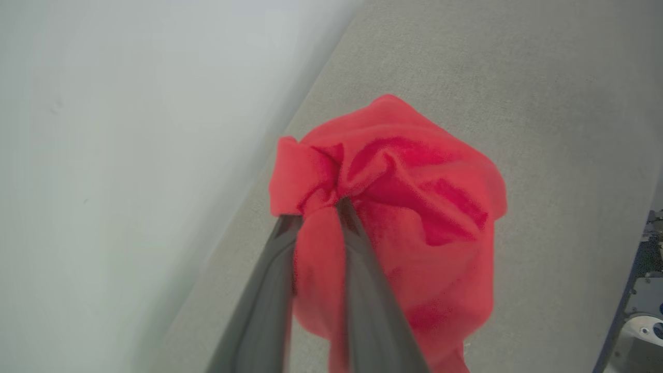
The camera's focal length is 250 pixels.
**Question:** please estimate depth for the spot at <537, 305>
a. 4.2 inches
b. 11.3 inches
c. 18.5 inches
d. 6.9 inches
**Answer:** b. 11.3 inches

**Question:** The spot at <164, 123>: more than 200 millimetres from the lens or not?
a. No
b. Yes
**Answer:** b. Yes

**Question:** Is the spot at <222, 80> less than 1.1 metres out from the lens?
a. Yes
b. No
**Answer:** a. Yes

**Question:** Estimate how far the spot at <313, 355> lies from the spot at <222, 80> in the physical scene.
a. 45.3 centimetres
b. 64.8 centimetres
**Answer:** a. 45.3 centimetres

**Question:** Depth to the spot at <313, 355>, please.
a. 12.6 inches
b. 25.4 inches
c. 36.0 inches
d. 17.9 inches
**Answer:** a. 12.6 inches

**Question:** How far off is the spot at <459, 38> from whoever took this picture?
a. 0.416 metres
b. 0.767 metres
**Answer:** a. 0.416 metres

